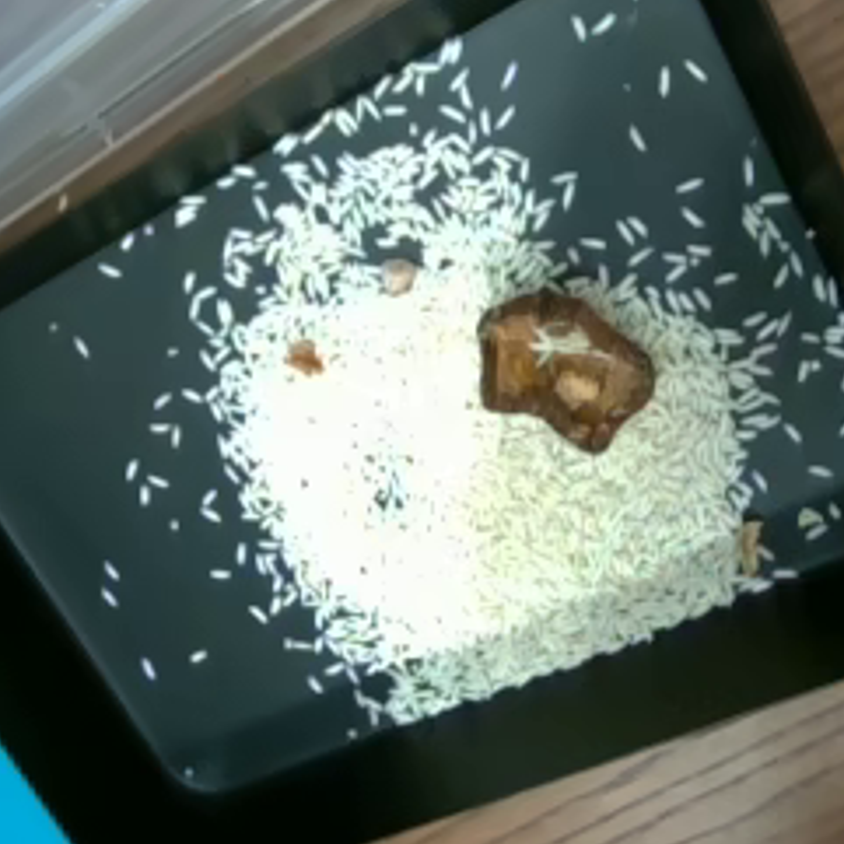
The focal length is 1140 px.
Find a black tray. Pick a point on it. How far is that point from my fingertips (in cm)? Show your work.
Where the fingertips would meet: at (428, 837), depth ≈ 9.5 cm
Black tray: at (187, 824), depth ≈ 36.2 cm
Forward = object depth - fingertip depth = 36.2 - 9.5 = 26.7 cm
Right of the fingertips ≈ -7.8 cm
Down from the fingertips ≈ 9.5 cm
Distance = √(forward² + right² + down²) = √(26.7² + (-7.8)² + 9.5²) = 29.4 cm
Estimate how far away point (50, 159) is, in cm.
30.8
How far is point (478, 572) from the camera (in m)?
0.323
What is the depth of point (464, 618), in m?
0.329
